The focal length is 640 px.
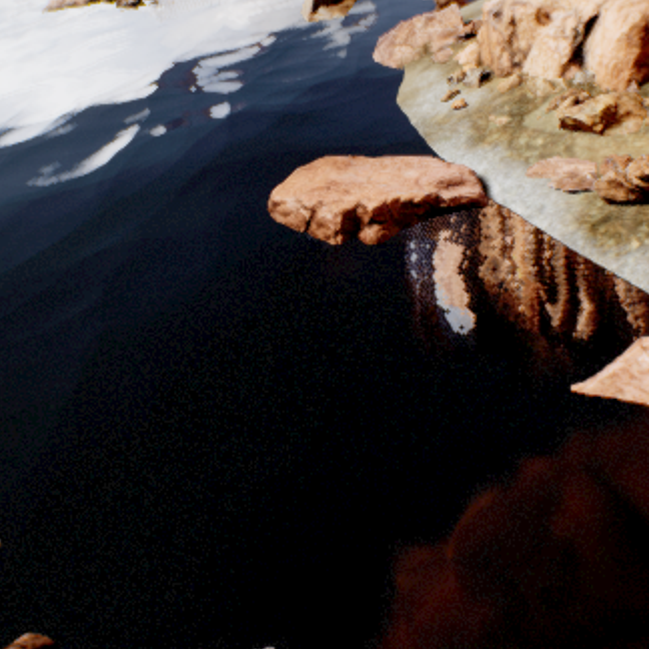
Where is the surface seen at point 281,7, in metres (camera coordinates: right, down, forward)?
(-2.46, -17.91, 33.62)

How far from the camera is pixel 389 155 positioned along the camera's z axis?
57.8 ft

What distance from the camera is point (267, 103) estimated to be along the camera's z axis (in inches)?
882

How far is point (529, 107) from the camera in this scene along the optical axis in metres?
16.3

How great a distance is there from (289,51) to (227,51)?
3515 mm

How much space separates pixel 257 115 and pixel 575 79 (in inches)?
421

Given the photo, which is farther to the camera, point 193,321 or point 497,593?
point 193,321

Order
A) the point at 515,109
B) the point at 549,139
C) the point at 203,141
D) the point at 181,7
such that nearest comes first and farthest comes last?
the point at 549,139 < the point at 515,109 < the point at 203,141 < the point at 181,7

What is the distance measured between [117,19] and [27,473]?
36.3 metres

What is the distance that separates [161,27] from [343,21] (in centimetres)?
1217

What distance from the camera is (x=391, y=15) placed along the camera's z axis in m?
28.6

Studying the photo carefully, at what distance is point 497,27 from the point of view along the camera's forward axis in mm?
17708

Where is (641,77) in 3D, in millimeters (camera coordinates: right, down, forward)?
(7483, -5849, 14237)

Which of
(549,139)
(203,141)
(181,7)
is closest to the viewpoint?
(549,139)

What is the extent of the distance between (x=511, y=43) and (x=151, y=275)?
1199 centimetres

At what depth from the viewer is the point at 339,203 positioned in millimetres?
14778

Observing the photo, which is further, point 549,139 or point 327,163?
point 327,163

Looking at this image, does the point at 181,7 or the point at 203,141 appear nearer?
the point at 203,141

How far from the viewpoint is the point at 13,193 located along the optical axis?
20.3 m

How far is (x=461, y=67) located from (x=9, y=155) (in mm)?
16661

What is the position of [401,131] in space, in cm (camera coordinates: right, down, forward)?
(233, -590, 1865)

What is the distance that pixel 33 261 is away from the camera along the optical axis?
1667 centimetres

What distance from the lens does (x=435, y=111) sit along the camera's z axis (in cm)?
1883
